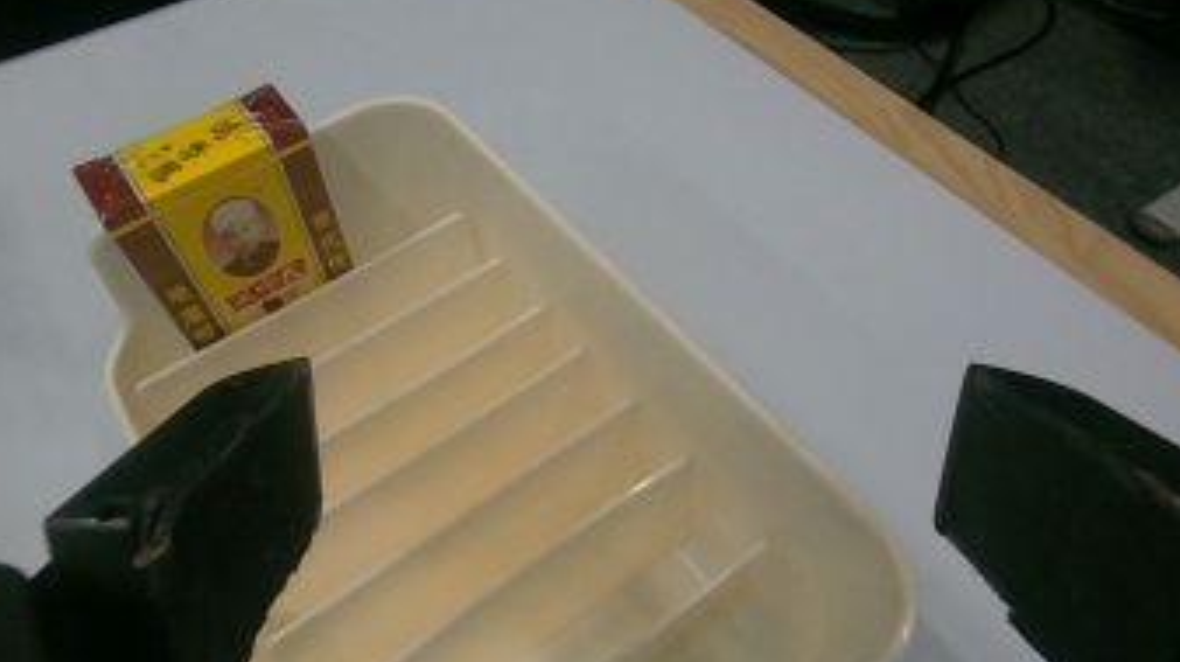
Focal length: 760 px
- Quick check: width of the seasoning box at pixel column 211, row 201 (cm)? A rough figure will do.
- Around 6 centimetres, I'd say.
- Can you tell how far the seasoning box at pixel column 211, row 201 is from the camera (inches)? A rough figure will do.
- Approximately 8 inches.
